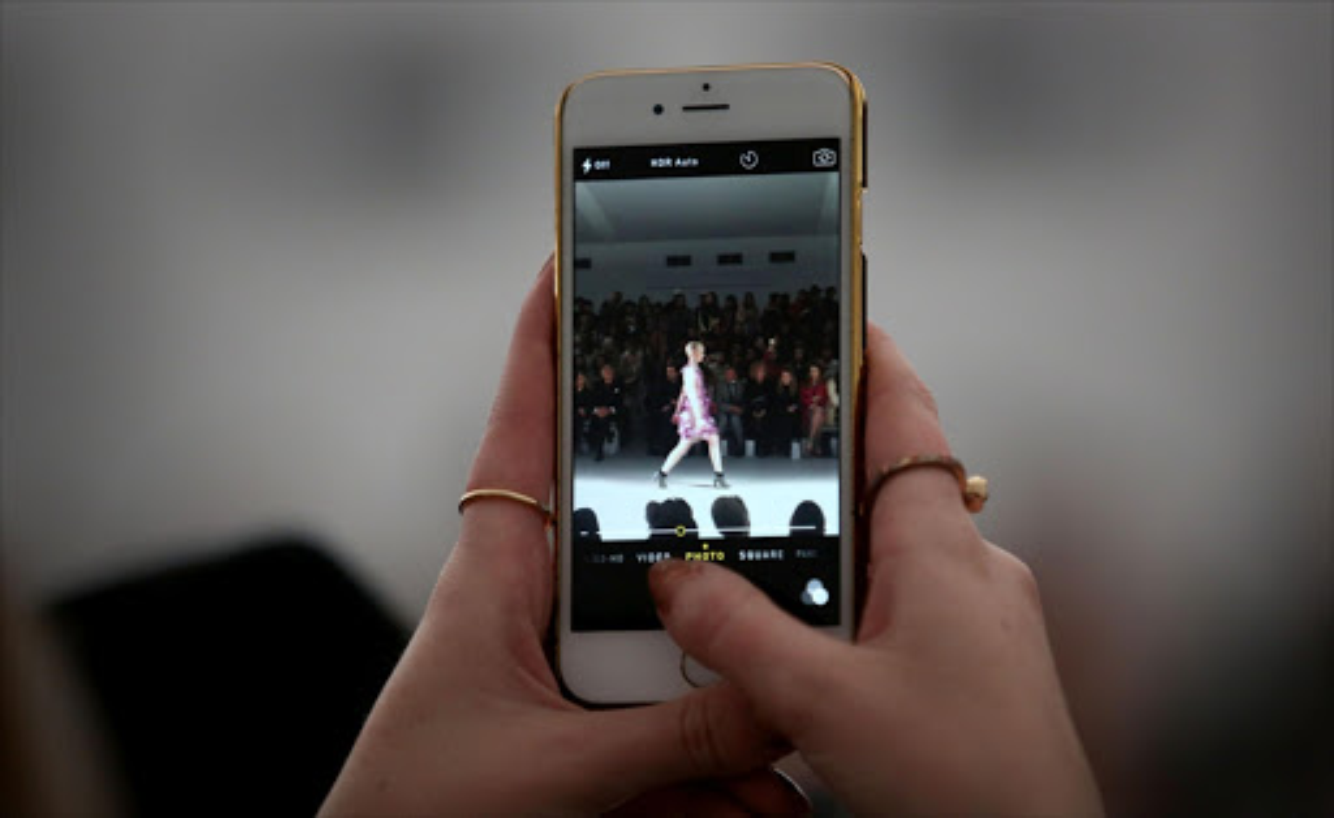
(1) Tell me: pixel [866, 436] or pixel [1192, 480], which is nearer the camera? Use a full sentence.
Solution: Looking at pixel [866, 436] and pixel [1192, 480], the camera sits closer to pixel [866, 436].
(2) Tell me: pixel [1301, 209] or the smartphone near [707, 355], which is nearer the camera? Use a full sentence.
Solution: Looking at pixel [1301, 209] and the smartphone near [707, 355], the camera sits closer to the smartphone near [707, 355].
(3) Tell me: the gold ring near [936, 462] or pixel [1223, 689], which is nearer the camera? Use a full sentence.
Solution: Looking at the gold ring near [936, 462] and pixel [1223, 689], the camera sits closer to the gold ring near [936, 462].
